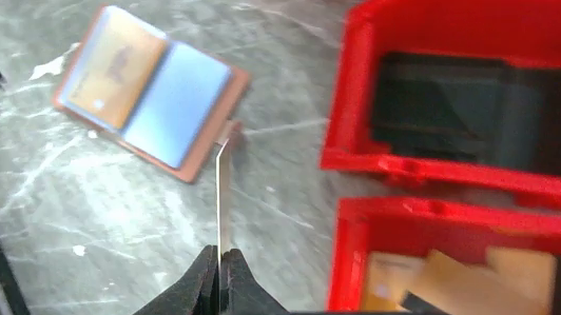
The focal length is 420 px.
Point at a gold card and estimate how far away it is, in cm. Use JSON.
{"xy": [121, 60], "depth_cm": 35.4}
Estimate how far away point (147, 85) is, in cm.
35.4
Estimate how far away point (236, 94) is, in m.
0.34
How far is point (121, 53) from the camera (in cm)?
35.4
